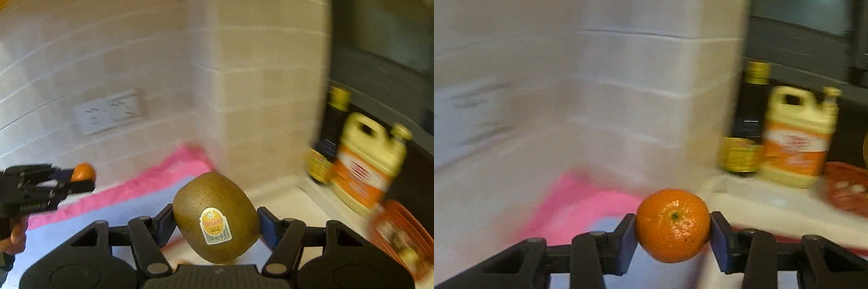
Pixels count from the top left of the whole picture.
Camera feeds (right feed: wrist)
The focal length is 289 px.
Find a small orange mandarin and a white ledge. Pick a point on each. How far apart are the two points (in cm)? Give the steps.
Small orange mandarin: at (673, 224), depth ≈ 12.9 cm
White ledge: at (780, 208), depth ≈ 64.7 cm
Difference in the image plane ≈ 28.1 cm
Depth difference = 64.7 - 12.9 = 51.8 cm
Distance = √(difference in the image plane² + depth difference²) = √(28.1² + 51.8²) = 58.9 cm
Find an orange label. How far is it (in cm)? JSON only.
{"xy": [798, 137], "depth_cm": 60.2}
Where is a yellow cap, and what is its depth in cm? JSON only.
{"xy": [758, 72], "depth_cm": 59.8}
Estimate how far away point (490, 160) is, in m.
0.33
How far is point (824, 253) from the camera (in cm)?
8.4
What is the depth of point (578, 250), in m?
0.09
